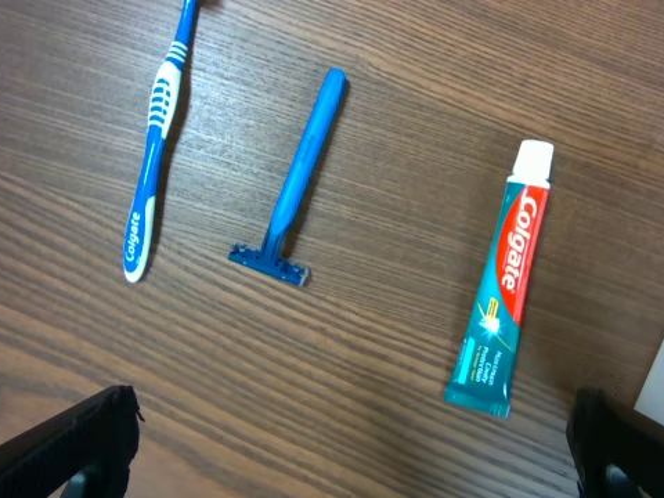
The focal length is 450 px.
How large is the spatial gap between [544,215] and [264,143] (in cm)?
15.5

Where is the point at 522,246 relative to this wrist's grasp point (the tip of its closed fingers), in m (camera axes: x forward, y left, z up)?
(0.122, -0.090, 0.035)

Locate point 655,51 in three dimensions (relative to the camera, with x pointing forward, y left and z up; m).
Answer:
(0.227, -0.171, 0.105)

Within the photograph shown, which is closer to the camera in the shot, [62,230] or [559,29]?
[559,29]

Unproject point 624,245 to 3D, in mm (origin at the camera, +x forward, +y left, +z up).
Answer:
(233, -158, 2)

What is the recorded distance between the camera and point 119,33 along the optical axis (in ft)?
0.81

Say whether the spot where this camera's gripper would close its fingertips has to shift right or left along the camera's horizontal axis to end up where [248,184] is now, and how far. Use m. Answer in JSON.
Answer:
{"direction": "left", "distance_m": 0.049}

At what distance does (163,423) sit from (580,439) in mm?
231

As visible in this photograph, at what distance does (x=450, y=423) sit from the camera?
0.25 m

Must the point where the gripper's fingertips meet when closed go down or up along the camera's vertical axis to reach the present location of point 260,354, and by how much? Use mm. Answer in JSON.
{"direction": "down", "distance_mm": 25}

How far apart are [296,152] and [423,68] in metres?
0.08

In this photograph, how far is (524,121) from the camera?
23.3 centimetres

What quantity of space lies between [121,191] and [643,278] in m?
0.29

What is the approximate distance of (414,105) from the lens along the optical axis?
0.24m

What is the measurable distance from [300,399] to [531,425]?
129mm

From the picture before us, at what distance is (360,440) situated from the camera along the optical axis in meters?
0.25

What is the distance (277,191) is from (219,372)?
10.6 cm

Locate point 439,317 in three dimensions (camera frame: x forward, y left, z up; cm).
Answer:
(24.3, -5.9, -3.7)

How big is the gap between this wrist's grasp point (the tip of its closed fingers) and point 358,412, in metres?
0.17

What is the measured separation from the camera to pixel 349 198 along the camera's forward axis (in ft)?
0.80

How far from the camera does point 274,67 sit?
0.791 feet

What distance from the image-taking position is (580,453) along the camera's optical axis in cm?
8.9

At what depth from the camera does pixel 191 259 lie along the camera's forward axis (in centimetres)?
25.1
